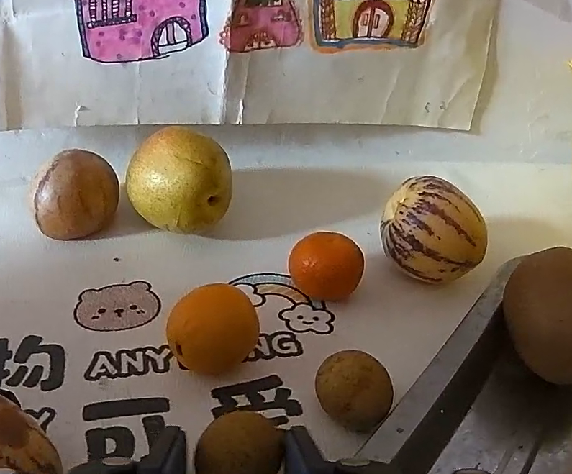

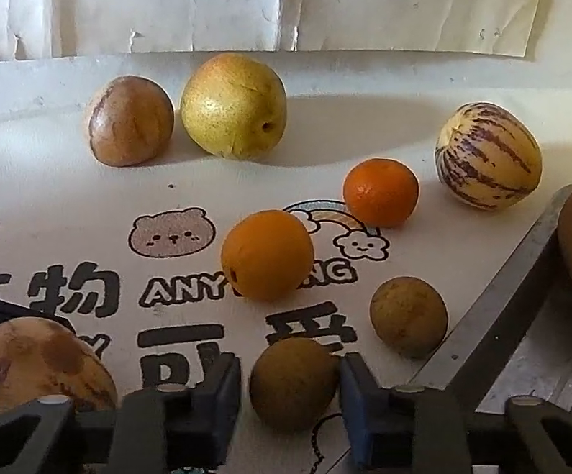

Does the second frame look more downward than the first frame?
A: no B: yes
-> B
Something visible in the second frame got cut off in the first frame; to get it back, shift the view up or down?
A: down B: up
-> A
